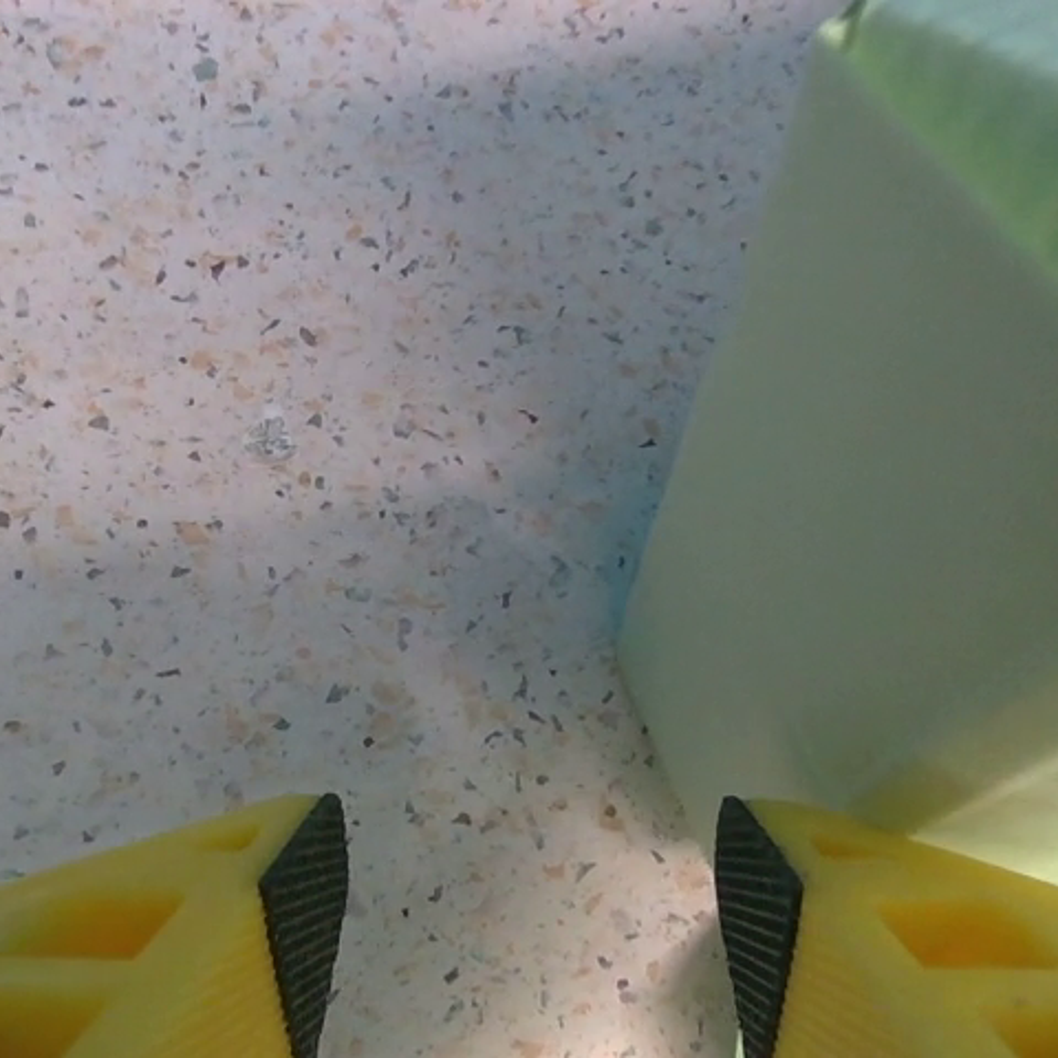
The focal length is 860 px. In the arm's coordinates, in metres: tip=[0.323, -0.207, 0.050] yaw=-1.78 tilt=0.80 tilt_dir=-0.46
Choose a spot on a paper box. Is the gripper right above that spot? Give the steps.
Paper box: at (962, 486)
Spot straight below the gripper: (469, 829)
Gap right in the image ~ 0.020 m
Gap up in the image ~ 0.027 m
Image right, in the arm's axes = (cos(yaw), sin(yaw)) = (cos(-1.78), sin(-1.78)) = (-0.208, -0.978)
Image up, in the arm's axes = (-sin(yaw), cos(yaw)) = (0.978, -0.208)
Move = gap right * image right + gap up * image up = 0.020 * (-0.208, -0.978) + 0.027 * (0.978, -0.208) = (0.022, -0.025) m
Goal = tip + move = (0.323, -0.207) + (0.022, -0.025) = (0.345, -0.232) m
Distance to move = sqrt(0.022**2 + (-0.025)**2) = 0.033 m
Lined up (within 0.02 m)? 0.033 >= 0.02, so no
